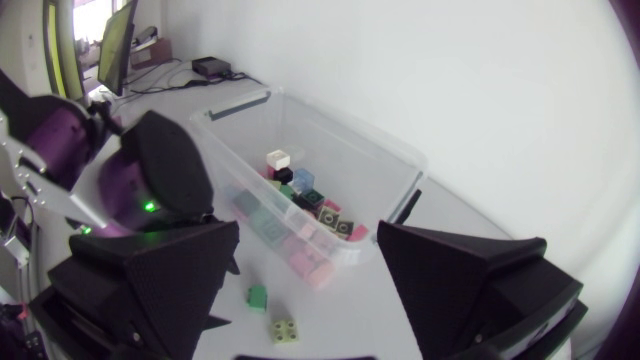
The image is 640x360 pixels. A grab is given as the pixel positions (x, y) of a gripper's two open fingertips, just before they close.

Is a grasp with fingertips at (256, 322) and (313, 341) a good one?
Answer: Yes

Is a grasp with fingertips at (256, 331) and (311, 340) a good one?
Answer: Yes

